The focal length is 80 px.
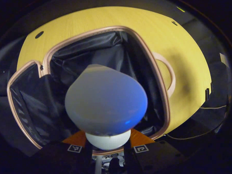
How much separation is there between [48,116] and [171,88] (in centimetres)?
37.5

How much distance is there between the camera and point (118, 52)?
0.667ft

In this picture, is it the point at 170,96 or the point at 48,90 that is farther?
the point at 170,96

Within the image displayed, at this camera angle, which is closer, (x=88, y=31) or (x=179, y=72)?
(x=88, y=31)

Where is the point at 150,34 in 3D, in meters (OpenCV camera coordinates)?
(0.136, -0.228, 0.239)

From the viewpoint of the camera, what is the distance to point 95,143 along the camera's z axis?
79 mm

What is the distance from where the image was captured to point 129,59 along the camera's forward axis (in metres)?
0.20

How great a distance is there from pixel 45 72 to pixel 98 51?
14.5cm

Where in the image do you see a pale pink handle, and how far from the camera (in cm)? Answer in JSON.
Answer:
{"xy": [170, 72], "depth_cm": 24.3}

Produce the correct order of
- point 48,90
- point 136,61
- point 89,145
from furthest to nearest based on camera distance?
point 136,61 > point 48,90 > point 89,145

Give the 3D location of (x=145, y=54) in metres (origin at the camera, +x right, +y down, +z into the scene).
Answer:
(0.063, -0.078, 0.160)

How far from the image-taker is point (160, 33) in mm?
245

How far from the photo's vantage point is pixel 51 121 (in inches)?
5.45

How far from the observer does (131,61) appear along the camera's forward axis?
0.653 ft

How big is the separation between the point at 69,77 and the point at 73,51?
7.8 cm

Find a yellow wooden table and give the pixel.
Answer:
[175,46]

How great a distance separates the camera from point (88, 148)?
0.07 metres

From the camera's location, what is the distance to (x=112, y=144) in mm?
80

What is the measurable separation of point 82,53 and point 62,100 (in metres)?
0.14

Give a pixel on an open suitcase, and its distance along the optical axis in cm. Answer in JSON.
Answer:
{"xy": [88, 38], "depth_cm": 15.2}
